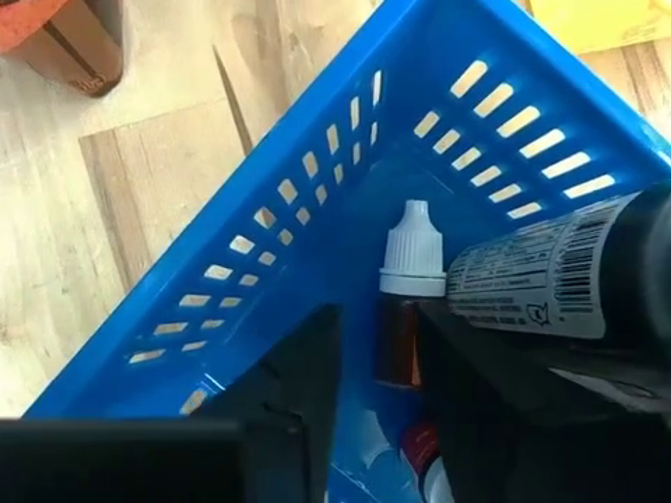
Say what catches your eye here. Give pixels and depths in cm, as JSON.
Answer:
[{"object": "dark bottle", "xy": [599, 281], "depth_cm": 6.3}, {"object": "white-capped dropper bottle", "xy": [406, 285], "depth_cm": 11.3}, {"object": "blue basket", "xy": [278, 266], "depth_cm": 12.6}]

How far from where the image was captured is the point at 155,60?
12.9 centimetres

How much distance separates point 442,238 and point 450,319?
4.0cm

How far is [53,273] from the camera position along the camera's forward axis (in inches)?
5.03

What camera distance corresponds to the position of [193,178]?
13.0 cm

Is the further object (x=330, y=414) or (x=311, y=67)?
(x=311, y=67)

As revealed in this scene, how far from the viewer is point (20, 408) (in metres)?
0.13

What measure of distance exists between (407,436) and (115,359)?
0.08 m

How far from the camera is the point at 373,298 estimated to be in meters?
0.13

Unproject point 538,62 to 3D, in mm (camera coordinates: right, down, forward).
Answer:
(36, -33, 79)

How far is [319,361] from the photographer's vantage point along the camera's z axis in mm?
77

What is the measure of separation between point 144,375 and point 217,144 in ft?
0.22

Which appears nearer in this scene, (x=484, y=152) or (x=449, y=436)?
(x=449, y=436)

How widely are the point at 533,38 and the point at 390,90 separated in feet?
0.10

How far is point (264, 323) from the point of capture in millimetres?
129

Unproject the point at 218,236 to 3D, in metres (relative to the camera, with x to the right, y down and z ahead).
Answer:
(-0.019, -0.002, 0.075)

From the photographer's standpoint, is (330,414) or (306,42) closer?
(330,414)

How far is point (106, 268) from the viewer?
129 millimetres
